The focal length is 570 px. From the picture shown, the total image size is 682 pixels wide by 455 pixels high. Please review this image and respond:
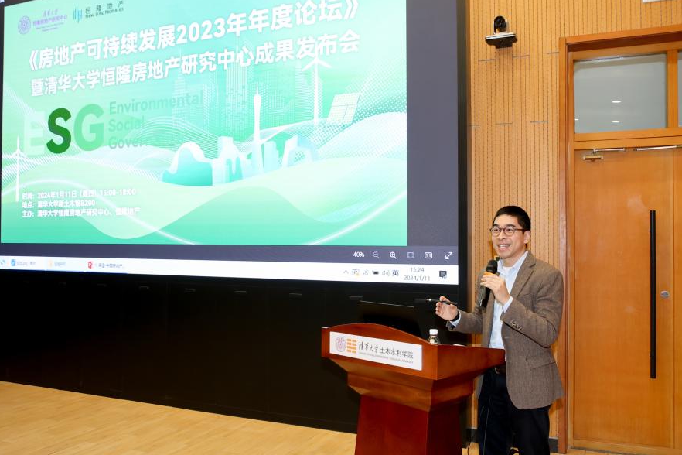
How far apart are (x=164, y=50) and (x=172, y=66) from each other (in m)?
0.17

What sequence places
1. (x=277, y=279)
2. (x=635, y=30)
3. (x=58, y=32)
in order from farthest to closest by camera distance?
1. (x=58, y=32)
2. (x=277, y=279)
3. (x=635, y=30)

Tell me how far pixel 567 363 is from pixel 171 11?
3885 mm

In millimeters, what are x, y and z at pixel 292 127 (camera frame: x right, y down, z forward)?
(-342, -709, 4079)

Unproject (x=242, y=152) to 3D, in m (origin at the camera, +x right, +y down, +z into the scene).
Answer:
(-0.72, -0.55, 4.22)

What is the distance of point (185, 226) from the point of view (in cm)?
438

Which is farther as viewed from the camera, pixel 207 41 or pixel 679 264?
pixel 207 41

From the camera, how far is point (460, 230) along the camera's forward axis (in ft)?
11.8

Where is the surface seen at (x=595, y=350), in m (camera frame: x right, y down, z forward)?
(1.67, 0.81, 3.72)

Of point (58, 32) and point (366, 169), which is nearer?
point (366, 169)

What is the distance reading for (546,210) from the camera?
3687 millimetres

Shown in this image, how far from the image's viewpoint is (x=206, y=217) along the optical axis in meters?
4.31

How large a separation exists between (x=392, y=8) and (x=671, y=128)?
1.93m

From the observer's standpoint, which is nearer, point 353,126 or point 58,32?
point 353,126

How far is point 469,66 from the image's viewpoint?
12.6 ft

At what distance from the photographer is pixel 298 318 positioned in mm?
4099

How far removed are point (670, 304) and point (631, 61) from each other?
1575 millimetres

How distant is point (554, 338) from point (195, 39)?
3480 millimetres

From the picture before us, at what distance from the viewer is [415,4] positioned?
378 centimetres

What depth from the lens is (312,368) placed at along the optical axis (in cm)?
406

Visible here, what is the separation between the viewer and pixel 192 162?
173 inches

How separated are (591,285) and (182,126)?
3178mm

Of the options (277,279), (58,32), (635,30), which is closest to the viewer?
(635,30)
